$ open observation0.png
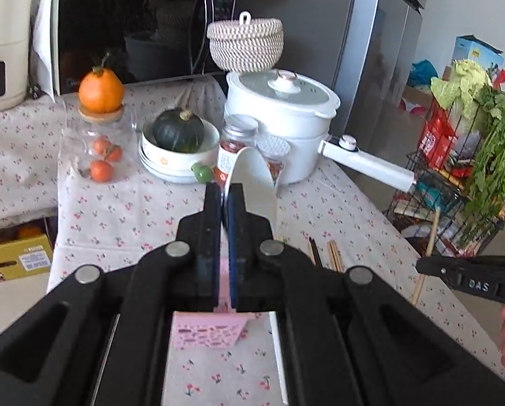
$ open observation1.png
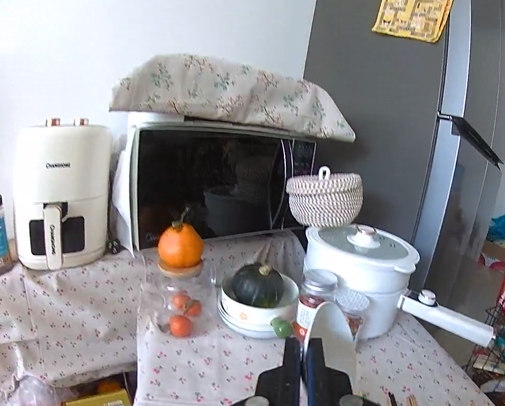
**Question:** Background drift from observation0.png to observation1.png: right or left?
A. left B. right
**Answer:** B. right

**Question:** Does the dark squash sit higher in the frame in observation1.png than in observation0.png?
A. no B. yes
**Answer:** A. no

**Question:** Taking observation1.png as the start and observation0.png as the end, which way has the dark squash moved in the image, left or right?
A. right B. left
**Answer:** B. left

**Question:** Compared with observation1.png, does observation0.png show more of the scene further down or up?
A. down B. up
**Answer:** A. down

